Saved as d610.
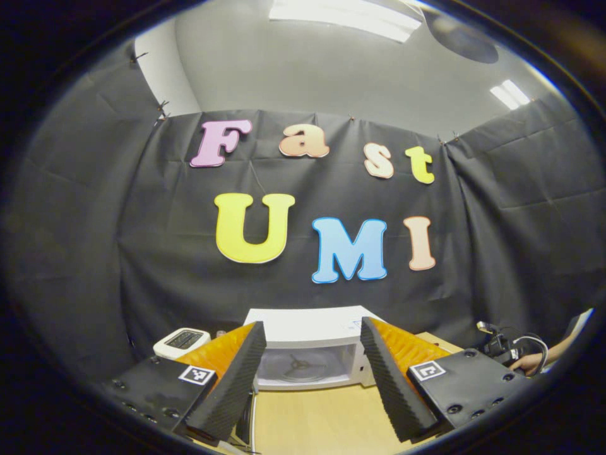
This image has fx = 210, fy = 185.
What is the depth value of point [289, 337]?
43.9 cm
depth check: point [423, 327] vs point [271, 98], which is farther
point [271, 98]
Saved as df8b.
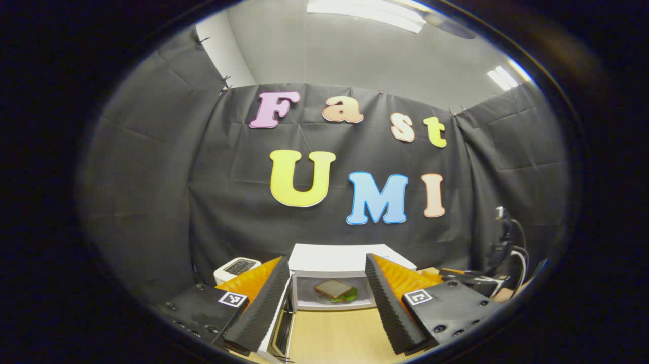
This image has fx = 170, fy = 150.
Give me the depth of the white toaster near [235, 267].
49.4 cm
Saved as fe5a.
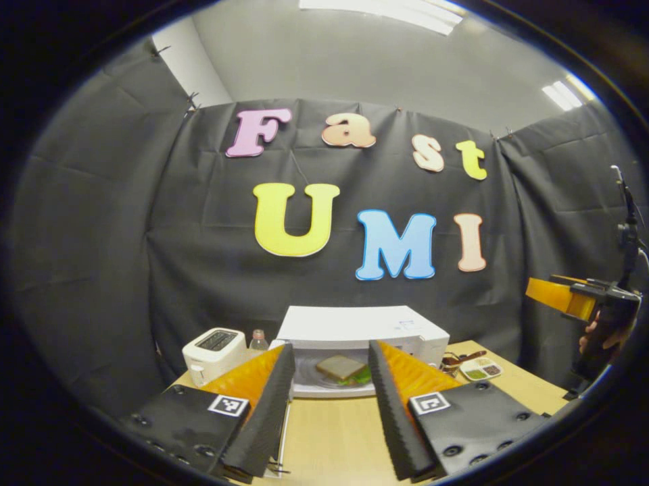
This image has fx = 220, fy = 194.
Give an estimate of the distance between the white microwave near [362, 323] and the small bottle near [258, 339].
30.4 cm
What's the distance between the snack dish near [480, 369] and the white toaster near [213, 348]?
93.0 cm
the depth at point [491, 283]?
84.7 cm
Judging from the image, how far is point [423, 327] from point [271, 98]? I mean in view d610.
292.0 cm
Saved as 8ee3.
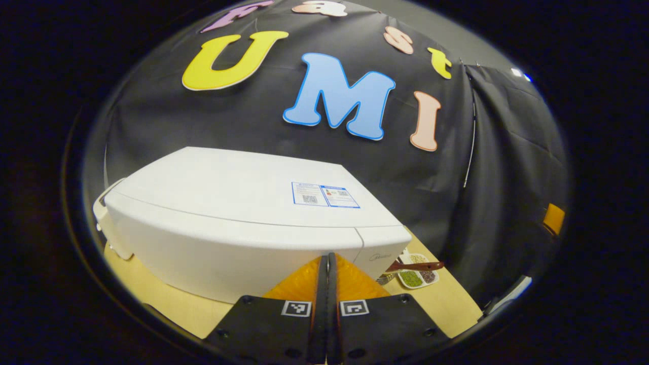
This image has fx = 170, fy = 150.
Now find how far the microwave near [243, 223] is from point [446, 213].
96.7 cm
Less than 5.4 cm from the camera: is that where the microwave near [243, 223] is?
nope
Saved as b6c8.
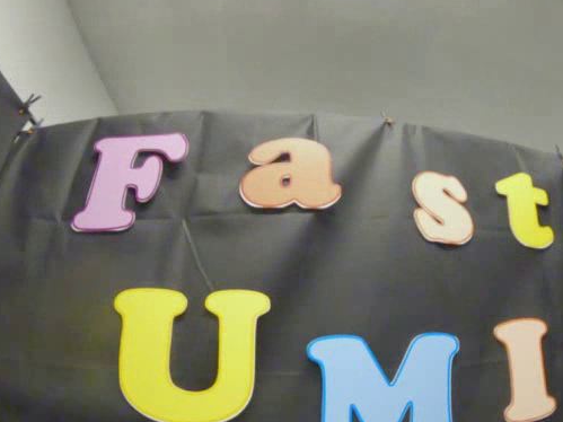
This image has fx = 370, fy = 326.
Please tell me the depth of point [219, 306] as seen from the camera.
76.8 cm
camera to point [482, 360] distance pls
70.7 cm
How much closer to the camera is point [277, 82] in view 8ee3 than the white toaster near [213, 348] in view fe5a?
9.4 cm
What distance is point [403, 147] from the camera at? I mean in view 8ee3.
57.9 cm
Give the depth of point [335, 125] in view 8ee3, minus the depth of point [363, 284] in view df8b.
-9.6 cm
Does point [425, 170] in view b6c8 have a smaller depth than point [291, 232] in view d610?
nope
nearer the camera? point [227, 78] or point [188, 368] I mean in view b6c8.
point [188, 368]
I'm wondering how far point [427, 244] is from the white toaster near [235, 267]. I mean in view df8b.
104.7 cm
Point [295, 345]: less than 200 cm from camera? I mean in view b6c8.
yep
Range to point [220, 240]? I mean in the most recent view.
87.7 cm
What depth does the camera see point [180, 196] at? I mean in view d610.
81.2 cm
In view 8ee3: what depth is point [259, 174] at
23.1 cm
